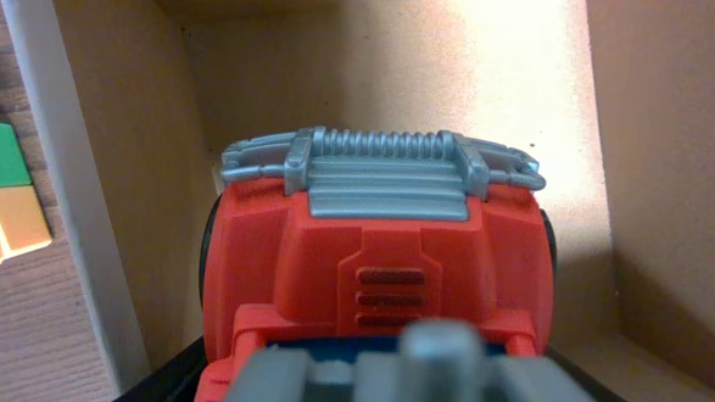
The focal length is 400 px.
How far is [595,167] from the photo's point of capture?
17.3 cm

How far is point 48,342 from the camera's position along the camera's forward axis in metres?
0.165

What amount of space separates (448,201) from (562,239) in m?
0.136

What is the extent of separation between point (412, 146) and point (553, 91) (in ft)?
0.420

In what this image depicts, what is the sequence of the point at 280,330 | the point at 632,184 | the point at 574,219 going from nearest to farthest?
the point at 280,330 < the point at 632,184 < the point at 574,219

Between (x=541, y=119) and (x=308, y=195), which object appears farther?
(x=541, y=119)

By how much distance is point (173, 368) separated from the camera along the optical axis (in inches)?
2.81

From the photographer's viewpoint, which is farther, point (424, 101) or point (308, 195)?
point (424, 101)

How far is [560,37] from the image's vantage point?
169 millimetres

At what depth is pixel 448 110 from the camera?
0.565 feet

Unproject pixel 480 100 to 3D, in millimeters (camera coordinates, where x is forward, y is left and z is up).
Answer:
(173, -54, 44)

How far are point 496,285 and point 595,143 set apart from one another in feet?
0.446

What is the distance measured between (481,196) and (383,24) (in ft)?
0.390

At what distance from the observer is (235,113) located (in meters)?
0.163

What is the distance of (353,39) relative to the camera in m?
0.165

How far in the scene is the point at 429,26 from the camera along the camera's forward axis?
0.166 m

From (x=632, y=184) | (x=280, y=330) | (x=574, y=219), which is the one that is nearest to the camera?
(x=280, y=330)

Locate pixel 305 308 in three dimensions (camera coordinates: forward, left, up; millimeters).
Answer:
(68, 9, -18)

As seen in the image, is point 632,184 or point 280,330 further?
point 632,184

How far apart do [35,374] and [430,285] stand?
187mm

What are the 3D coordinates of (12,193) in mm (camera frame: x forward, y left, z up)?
(146, 126, 3)

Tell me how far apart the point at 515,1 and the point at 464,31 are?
26 mm

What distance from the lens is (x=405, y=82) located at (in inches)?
6.70
